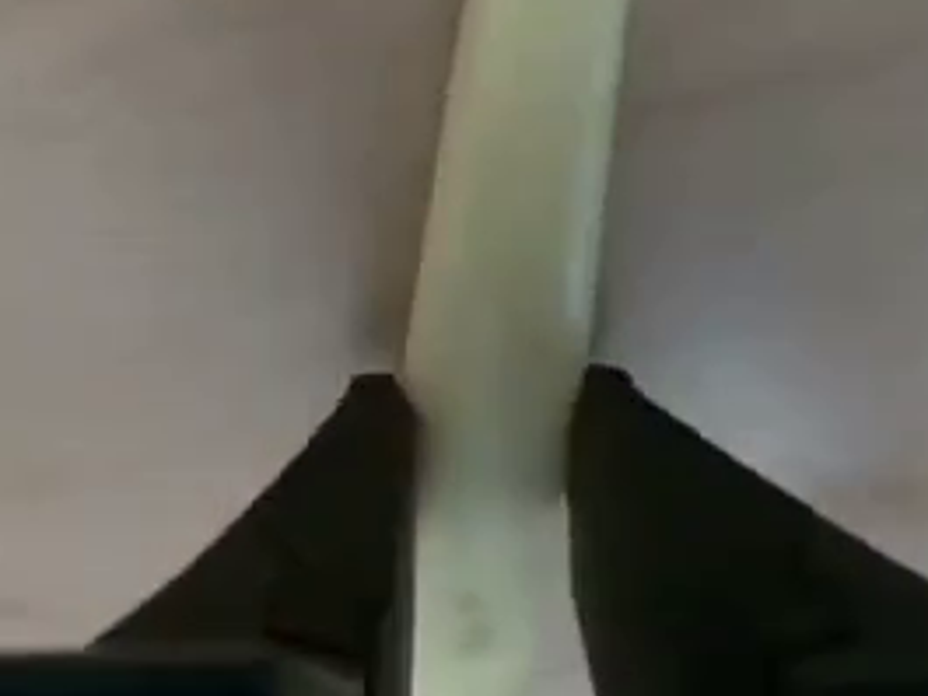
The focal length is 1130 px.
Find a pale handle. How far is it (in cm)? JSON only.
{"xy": [516, 218], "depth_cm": 9.4}
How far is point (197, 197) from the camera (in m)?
0.101
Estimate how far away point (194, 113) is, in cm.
9.5
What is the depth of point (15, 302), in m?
0.110
